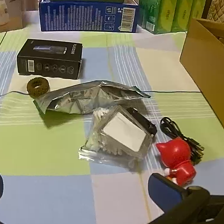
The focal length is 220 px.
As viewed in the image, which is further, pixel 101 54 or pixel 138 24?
pixel 138 24

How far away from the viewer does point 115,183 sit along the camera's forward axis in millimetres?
294

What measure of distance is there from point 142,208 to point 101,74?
0.956ft

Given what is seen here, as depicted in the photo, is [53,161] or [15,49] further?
[15,49]

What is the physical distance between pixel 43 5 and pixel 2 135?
1.253 ft

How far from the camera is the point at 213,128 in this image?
1.327 ft

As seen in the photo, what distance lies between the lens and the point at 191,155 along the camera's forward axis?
1.084ft

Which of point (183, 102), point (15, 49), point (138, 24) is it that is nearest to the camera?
point (183, 102)

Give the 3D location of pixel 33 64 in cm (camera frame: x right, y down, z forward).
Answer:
(-15.3, -9.7, 41.3)

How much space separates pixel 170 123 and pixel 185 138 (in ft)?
0.121

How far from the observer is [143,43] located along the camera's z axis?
1.957ft

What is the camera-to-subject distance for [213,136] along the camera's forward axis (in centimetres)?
38.9

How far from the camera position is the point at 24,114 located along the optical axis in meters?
0.358

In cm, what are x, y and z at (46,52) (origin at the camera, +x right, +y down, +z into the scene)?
(-12.8, -12.0, 42.0)

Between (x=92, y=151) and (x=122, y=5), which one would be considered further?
(x=122, y=5)

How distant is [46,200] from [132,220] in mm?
113

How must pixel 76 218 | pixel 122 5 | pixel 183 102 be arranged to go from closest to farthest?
pixel 76 218
pixel 183 102
pixel 122 5

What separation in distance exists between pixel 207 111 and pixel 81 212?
32.5cm

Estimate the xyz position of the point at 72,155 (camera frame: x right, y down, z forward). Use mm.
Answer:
(-58, 63, 317)

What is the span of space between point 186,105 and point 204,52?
0.422 feet

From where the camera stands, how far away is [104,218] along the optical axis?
0.254 metres

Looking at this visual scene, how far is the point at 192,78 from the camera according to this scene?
507 mm

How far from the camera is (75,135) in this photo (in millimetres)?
345
